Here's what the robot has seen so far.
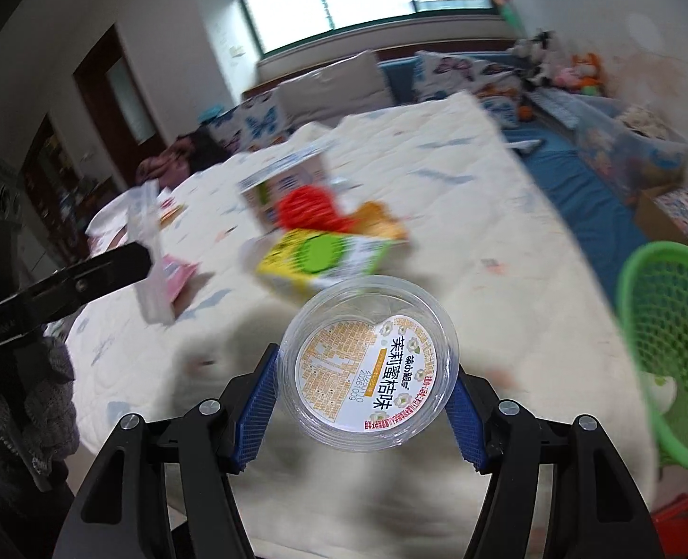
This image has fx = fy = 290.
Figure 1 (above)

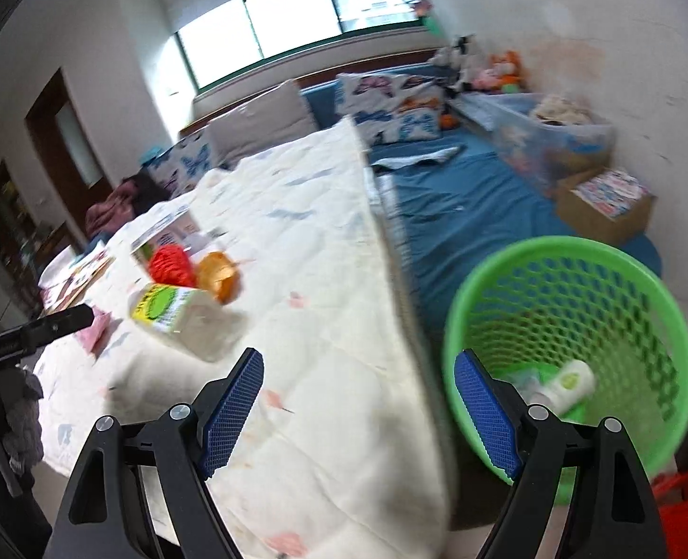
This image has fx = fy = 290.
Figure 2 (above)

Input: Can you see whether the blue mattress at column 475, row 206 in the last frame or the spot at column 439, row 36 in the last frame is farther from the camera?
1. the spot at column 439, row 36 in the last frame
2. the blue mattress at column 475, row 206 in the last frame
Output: 1. the spot at column 439, row 36 in the last frame
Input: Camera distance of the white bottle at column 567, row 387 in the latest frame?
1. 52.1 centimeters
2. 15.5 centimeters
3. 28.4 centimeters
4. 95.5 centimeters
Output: 3. 28.4 centimeters
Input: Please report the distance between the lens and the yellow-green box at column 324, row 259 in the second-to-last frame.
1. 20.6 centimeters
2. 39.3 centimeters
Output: 1. 20.6 centimeters
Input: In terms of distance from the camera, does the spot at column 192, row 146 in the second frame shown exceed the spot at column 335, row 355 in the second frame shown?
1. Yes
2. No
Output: 1. Yes
